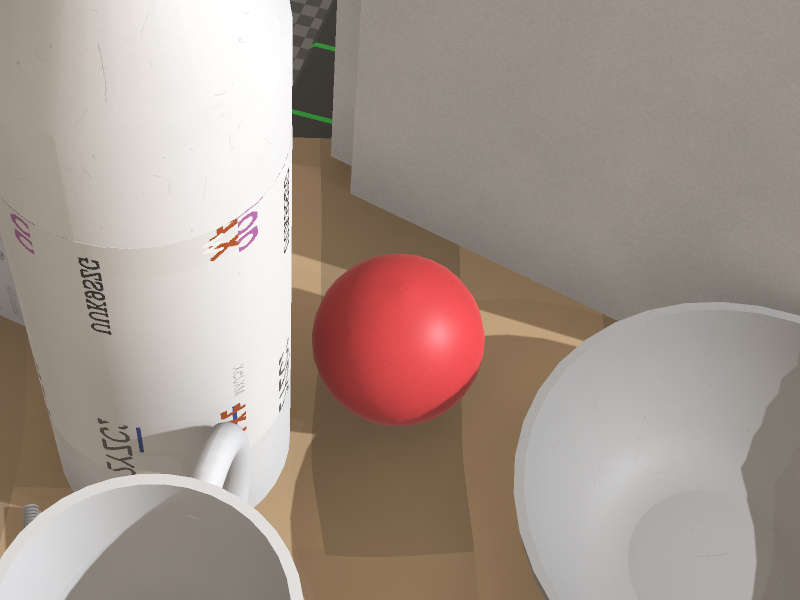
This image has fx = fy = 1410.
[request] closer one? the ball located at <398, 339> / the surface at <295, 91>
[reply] the ball located at <398, 339>
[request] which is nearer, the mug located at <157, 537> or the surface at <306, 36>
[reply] the mug located at <157, 537>
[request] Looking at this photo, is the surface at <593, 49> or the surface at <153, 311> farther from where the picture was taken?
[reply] the surface at <593, 49>
